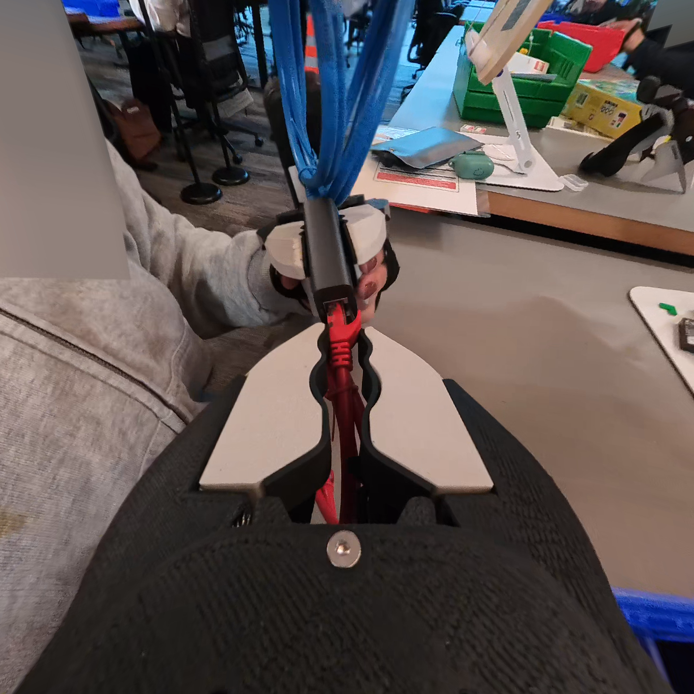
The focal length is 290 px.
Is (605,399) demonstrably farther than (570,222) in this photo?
No

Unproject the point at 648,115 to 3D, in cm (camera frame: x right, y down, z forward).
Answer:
(48.3, -37.2, 46.7)

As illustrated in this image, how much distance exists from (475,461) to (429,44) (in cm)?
431.8

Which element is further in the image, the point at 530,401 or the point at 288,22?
the point at 530,401

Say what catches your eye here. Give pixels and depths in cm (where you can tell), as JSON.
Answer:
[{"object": "red ethernet cord", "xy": [339, 353]}, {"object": "green box", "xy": [526, 90], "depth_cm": 58.3}, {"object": "teal case", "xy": [471, 165], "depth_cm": 42.9}, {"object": "black switch", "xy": [326, 248], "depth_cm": 13.1}, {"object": "white mat", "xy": [661, 330], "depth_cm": 34.6}, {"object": "grey table", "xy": [507, 375], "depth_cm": 29.8}]

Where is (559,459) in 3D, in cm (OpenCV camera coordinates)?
(18.2, 9.7, 24.9)

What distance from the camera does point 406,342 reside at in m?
0.316

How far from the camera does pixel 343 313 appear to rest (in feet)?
0.414

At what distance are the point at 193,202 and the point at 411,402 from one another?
2181 mm

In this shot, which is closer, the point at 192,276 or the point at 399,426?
the point at 399,426

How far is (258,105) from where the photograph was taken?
2924 mm

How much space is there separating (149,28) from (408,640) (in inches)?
83.40

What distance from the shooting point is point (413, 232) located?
1.470ft

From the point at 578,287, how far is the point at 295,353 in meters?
0.445

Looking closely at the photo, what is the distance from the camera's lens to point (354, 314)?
0.431 feet

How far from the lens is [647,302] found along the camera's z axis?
0.376 metres

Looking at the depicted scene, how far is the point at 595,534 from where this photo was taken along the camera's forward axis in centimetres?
21.7

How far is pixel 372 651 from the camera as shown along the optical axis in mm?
39
